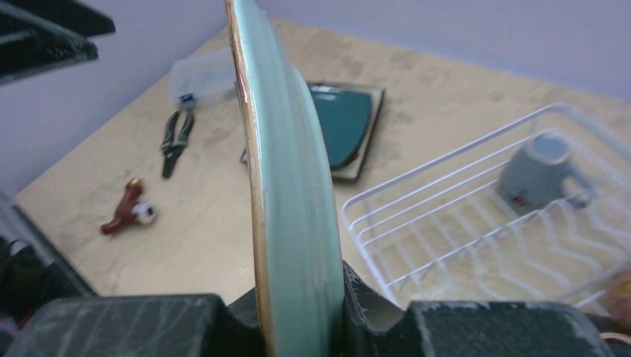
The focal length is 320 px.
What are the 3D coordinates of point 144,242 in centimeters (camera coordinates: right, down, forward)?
(-28.7, 9.7, 52.2)

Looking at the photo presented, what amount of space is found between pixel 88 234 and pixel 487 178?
2.160 feet

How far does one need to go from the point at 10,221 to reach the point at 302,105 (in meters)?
0.773

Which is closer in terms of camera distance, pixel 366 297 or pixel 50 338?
pixel 50 338

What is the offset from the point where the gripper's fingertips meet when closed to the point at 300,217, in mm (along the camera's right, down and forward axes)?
(-2, -29, -78)

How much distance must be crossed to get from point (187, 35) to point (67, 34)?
67.2cm

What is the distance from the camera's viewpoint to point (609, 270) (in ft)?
1.234

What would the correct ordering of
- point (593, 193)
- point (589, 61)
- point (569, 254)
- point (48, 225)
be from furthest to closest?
point (48, 225) → point (589, 61) → point (593, 193) → point (569, 254)

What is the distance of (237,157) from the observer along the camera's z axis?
0.590 m

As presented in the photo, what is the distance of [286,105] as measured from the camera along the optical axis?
0.074 m

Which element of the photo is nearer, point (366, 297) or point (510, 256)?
point (366, 297)

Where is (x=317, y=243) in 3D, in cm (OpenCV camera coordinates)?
(-0.1, 1.4, 7.3)

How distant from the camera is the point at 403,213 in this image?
1.538ft

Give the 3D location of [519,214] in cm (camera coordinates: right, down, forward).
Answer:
(26.2, 4.2, 42.3)

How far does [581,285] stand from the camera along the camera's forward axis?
1.226 feet

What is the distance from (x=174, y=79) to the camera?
695 millimetres

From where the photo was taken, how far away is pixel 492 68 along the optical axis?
1.982ft

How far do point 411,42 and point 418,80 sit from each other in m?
0.114

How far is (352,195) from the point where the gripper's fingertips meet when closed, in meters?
0.358

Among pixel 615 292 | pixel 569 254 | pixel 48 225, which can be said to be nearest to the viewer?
pixel 615 292

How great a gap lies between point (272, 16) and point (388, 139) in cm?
54.7

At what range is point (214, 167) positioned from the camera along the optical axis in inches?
23.03

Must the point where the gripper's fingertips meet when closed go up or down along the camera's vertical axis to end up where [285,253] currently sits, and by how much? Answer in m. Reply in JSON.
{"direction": "up", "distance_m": 0.022}

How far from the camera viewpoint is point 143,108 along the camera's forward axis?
2.390 feet

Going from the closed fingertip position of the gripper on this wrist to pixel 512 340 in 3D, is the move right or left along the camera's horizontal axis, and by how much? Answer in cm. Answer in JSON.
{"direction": "right", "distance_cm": 2.0}

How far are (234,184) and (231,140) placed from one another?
4.25 inches

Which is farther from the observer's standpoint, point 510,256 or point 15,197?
point 15,197
